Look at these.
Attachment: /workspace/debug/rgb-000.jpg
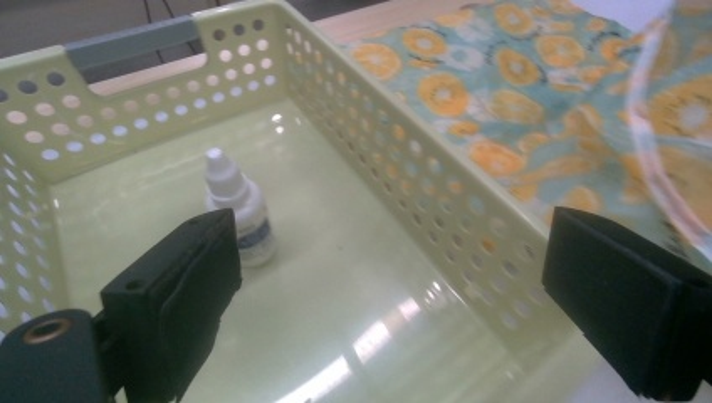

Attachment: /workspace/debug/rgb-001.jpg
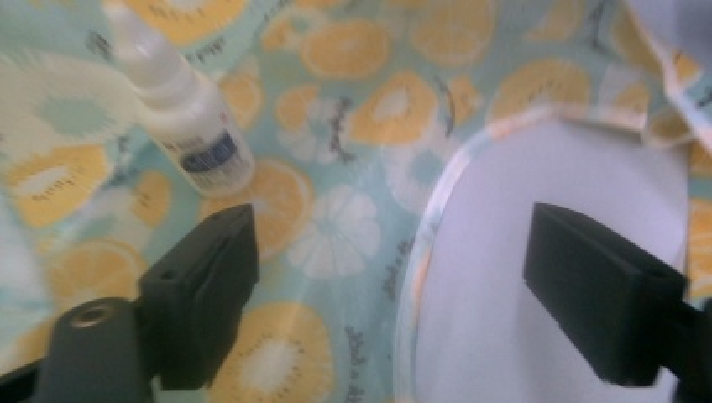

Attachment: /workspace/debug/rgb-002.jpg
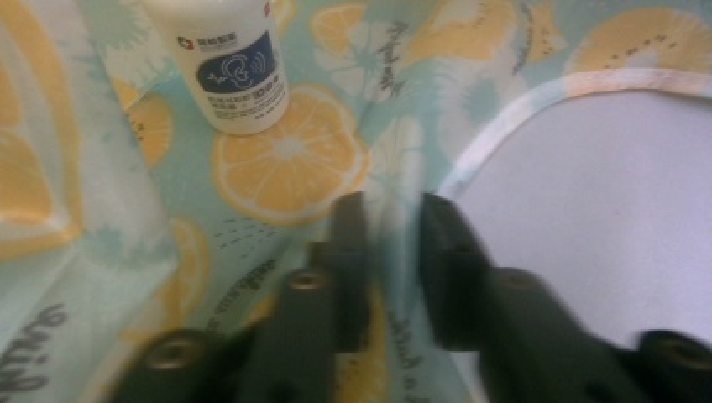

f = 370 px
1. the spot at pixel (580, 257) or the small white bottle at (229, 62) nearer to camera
The small white bottle at (229, 62)
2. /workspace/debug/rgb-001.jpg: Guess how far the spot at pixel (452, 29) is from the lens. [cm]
Around 19.0 centimeters
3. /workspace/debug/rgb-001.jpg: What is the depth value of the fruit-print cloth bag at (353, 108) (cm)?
Around 19.1 centimeters
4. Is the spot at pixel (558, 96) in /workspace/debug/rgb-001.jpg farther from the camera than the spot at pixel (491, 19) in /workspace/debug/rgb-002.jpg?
Yep
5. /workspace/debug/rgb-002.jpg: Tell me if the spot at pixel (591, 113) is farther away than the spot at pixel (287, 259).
Yep
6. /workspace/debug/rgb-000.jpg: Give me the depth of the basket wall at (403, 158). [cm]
Around 21.0 centimeters
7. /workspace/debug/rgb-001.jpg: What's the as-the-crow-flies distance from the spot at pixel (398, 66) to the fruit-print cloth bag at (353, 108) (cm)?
Around 3.4 centimeters
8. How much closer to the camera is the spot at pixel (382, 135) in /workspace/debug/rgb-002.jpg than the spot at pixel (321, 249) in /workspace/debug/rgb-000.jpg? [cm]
12.3 centimeters
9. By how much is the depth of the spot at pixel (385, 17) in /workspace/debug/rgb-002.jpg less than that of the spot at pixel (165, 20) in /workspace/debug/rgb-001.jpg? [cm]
8.5 centimeters
